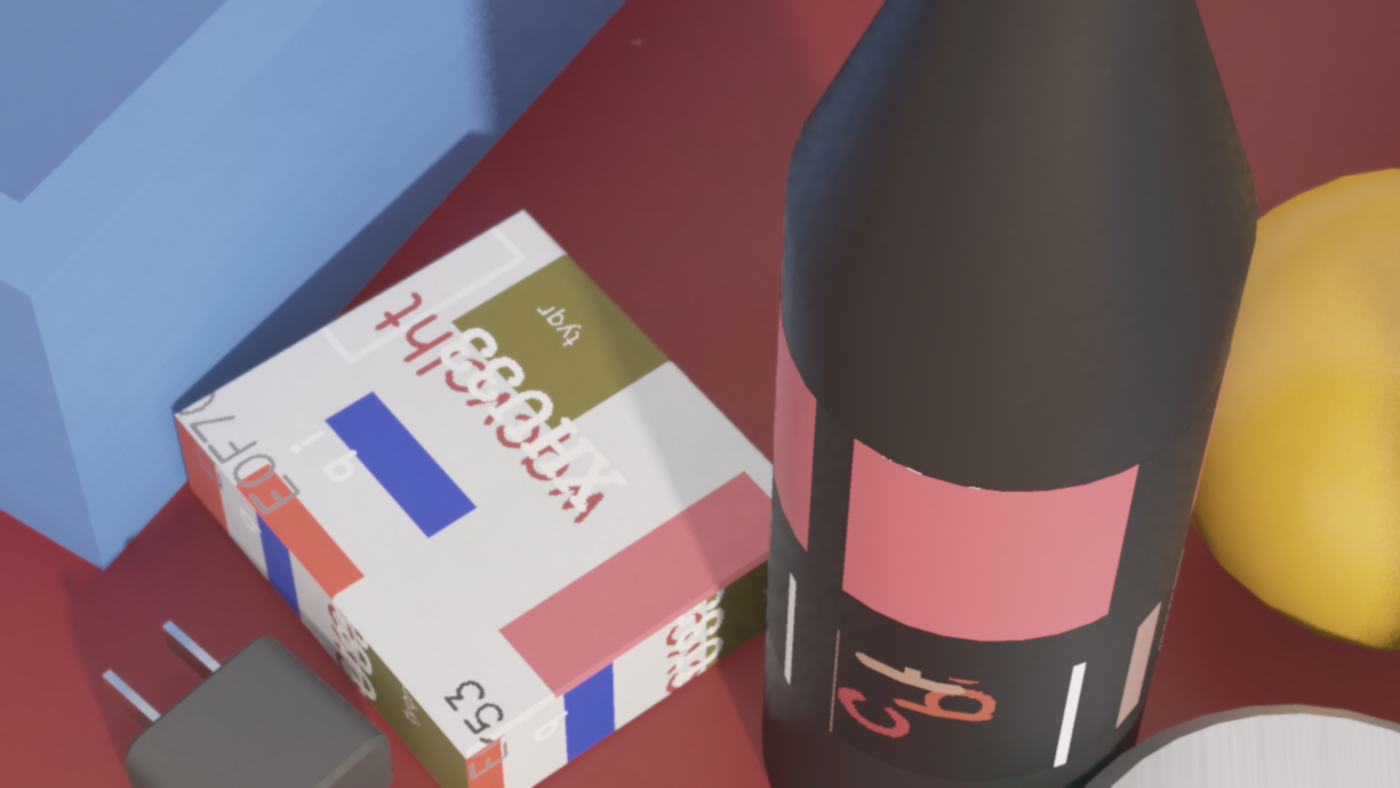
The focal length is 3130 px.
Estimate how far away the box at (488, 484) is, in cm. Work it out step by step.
True size: about 8.6 cm
Opposite edges: (345, 314), (665, 695)
Size in pixels = sqrt((665 - 345)^2 + (695 - 314)^2) = 498 px
Distance = focal length * true size / size in pixels = 3130 * 8.6 / 498 = 54.1 cm
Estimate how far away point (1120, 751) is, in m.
0.476
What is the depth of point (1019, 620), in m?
0.424
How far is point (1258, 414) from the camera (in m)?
0.479
